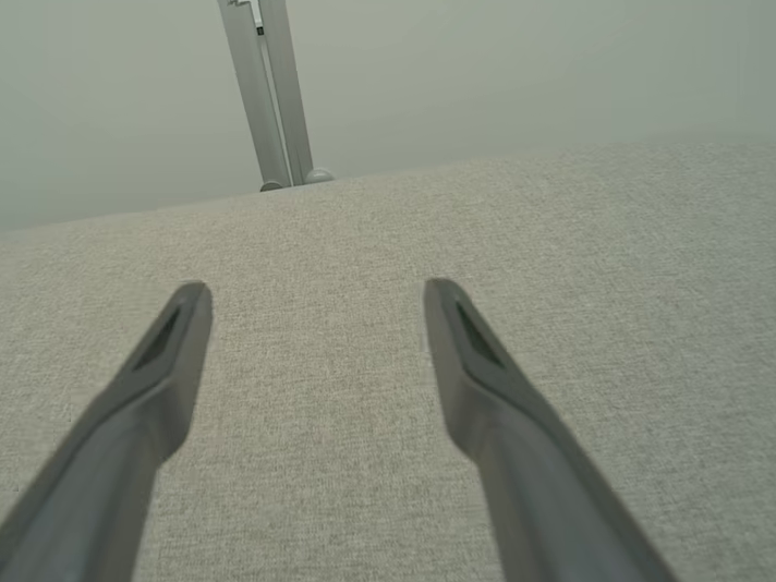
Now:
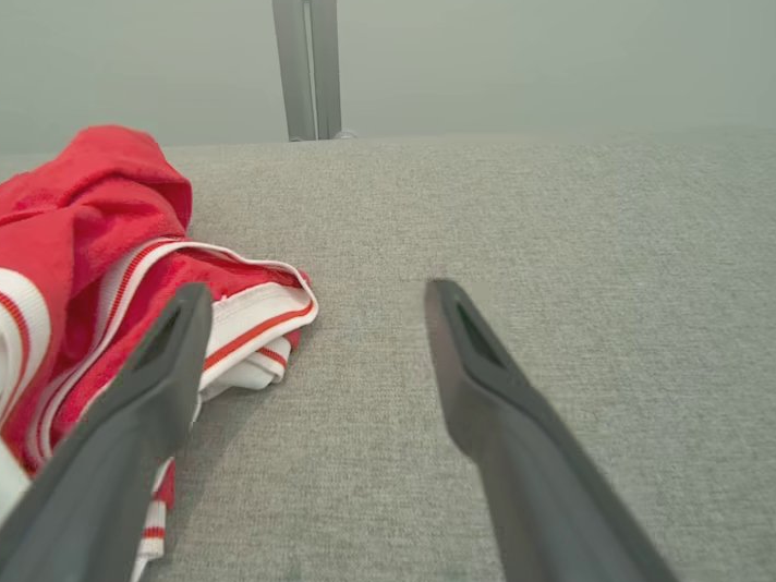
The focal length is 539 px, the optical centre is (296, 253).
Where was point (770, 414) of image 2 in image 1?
[714, 421]
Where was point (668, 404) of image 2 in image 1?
[619, 422]
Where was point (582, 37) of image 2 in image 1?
[531, 57]
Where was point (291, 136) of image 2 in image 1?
[265, 181]
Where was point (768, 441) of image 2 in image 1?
[714, 448]
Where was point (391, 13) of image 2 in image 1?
[347, 55]
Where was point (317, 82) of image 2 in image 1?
[285, 126]
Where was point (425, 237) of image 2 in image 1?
[387, 278]
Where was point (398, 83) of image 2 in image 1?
[362, 118]
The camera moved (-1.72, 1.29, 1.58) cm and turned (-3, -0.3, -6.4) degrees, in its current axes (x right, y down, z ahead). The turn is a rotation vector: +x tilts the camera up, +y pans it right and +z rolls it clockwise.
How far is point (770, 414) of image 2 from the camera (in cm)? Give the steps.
Match in image 1: (714, 421)
Lens distortion: too large to triangulate
Estimated depth ≈ 18.8 cm
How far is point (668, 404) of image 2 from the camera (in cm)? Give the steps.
Match in image 1: (619, 422)
Lens distortion: small
Without the rotation = (619, 422) rotated by (3, 0.3, 6.4) degrees = (598, 426)
Parallax in x = 598 - 668 = -70 px
Pixels from centre = 598 - 296 = 302 px
Depth = (focal length · move right - pixels from centre · move ahead) / parallax = (539 · (-1.72) - 302 · 1.58) / (-70) = (-927.08 - 477.16) / (-70) = -1404.24 / (-70) = 20.1 cm
